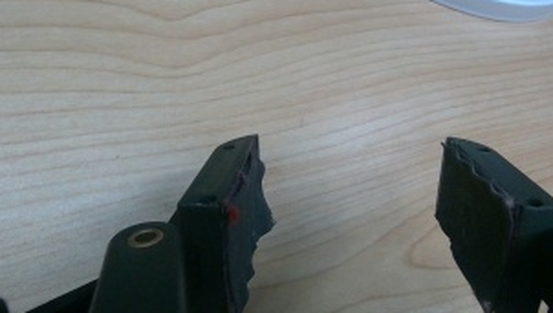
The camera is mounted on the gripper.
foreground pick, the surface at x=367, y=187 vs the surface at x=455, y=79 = surface at x=367, y=187
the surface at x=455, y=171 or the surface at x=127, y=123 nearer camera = surface at x=455, y=171
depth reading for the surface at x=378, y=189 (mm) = 143
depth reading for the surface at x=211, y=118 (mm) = 143
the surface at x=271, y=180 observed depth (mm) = 136
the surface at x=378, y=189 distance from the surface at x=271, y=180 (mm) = 40
